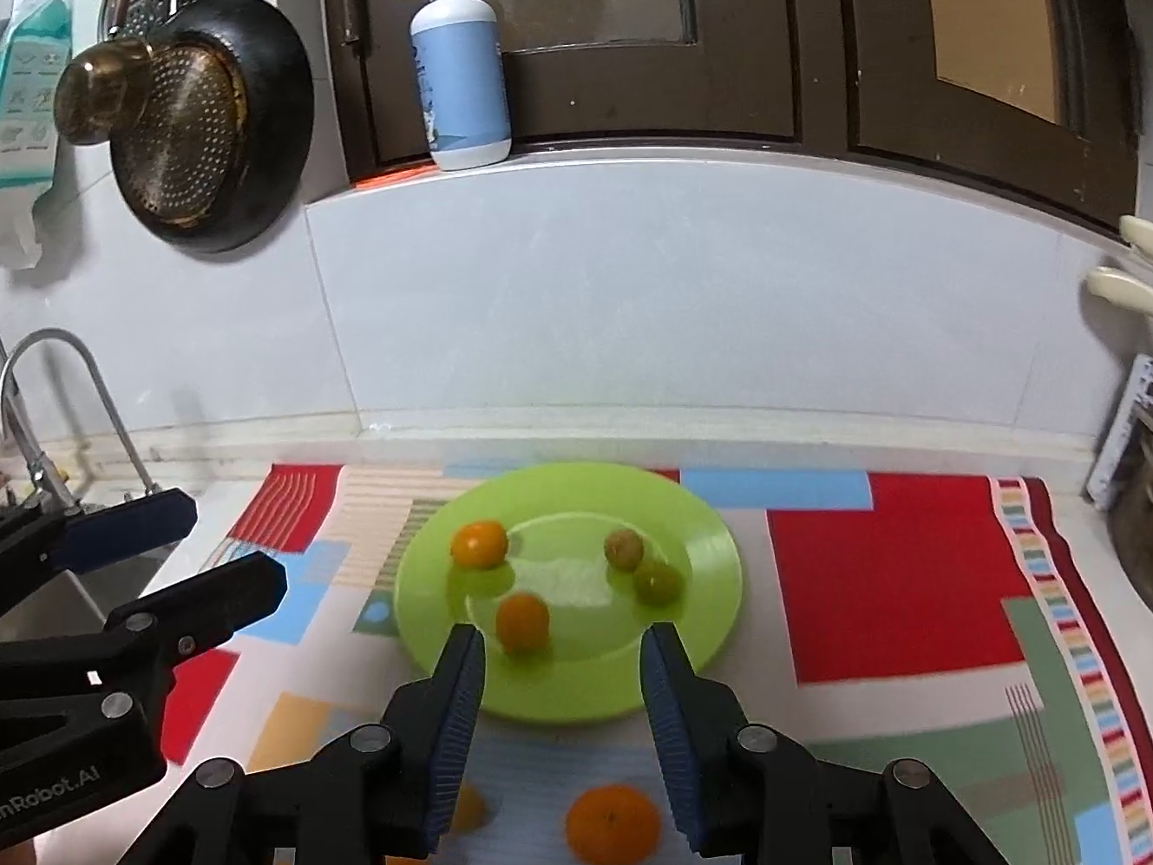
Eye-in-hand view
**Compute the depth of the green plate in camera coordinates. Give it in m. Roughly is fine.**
~0.39 m

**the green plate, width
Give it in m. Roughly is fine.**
~0.21 m

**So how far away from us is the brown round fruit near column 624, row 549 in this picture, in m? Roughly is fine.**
~0.33 m

